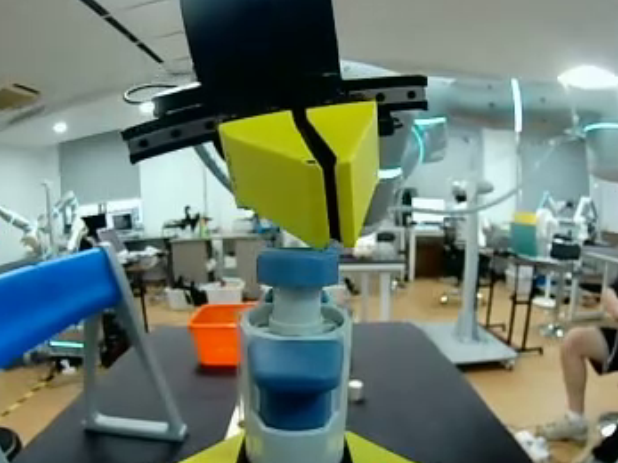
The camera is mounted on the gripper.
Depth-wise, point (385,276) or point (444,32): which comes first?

point (385,276)

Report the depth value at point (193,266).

4.13 metres

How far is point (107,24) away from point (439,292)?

4.54 metres

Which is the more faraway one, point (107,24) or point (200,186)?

point (200,186)

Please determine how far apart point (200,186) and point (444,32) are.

3.94 metres

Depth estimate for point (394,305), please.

4.02 metres

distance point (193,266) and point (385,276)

2.69 metres

